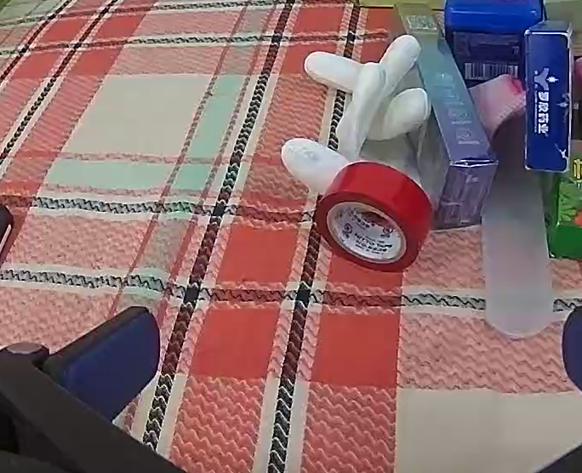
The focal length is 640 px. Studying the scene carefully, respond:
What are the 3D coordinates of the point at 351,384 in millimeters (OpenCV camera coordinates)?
(22, 56, 234)

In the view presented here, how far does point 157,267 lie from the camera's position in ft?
0.936

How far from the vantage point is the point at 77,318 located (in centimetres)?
27.3

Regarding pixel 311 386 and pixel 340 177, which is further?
pixel 340 177

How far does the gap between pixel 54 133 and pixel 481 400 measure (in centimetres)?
29.0

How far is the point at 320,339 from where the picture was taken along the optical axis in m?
0.250

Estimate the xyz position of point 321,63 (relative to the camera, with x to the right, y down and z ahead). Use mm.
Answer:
(16, -97, 346)

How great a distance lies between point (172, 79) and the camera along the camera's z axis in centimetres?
39.2

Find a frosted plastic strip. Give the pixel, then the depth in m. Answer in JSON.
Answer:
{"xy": [515, 254], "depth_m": 0.253}

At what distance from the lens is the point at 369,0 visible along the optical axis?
1.353 feet

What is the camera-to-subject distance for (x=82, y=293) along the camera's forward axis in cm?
28.3

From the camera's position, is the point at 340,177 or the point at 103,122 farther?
the point at 103,122

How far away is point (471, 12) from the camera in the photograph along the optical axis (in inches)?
12.25

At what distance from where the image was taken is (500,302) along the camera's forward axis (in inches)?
9.46

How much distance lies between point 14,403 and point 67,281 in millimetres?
217

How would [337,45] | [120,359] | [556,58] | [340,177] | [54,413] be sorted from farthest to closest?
[337,45], [340,177], [556,58], [120,359], [54,413]

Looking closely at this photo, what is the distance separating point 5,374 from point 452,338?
18.5cm

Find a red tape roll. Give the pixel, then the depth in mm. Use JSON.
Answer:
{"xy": [374, 218], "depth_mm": 257}

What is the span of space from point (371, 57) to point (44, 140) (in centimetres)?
21.0
